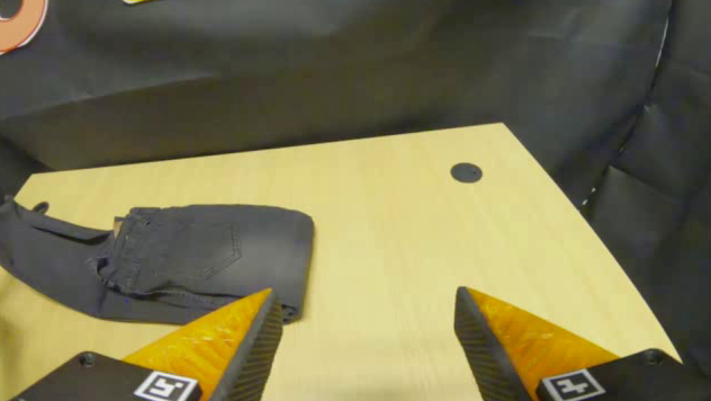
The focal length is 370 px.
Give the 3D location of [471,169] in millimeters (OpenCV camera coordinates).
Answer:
(209, -59, 623)

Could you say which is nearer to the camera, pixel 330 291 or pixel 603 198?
pixel 330 291

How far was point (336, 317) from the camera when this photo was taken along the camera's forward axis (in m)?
0.42

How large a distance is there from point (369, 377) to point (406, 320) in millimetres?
94

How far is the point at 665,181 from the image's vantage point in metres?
0.71

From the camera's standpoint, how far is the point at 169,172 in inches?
26.11

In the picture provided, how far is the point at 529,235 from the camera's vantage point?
0.49 metres

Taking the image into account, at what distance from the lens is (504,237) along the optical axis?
1.630ft

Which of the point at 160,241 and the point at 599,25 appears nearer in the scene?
the point at 160,241

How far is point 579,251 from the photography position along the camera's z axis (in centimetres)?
45.3

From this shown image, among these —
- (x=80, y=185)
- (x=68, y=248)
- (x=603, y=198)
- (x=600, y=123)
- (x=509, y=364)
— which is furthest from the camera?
(x=603, y=198)

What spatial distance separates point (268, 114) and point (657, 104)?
94.2cm

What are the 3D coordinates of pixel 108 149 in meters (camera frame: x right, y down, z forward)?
(-0.542, -0.104, 0.649)

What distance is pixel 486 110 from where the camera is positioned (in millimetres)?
718

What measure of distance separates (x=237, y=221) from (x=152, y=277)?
5.95 inches

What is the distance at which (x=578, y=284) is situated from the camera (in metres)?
0.41

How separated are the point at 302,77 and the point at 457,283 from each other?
451 millimetres

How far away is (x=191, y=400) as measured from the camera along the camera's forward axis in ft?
0.24

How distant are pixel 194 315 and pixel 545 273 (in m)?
0.46

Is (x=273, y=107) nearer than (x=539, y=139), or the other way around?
(x=273, y=107)

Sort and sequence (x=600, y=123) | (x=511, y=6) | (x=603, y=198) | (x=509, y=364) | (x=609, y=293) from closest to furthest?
(x=509, y=364)
(x=609, y=293)
(x=511, y=6)
(x=600, y=123)
(x=603, y=198)

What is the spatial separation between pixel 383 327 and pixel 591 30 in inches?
29.71

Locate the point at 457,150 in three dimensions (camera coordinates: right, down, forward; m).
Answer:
(0.196, -0.106, 0.669)
